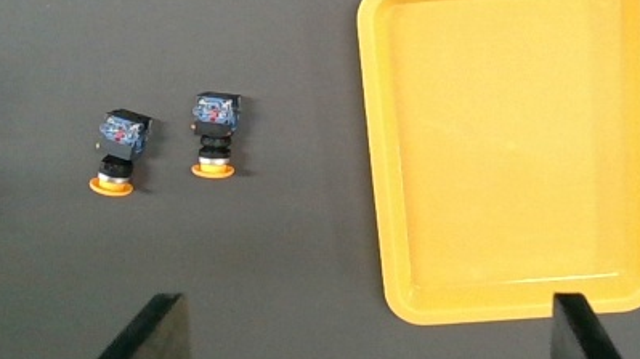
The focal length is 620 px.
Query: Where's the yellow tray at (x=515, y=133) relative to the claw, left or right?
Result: right
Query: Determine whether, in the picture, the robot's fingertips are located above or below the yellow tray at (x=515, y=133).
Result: below
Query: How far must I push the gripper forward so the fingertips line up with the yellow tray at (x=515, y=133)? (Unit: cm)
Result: roughly 42.6 cm
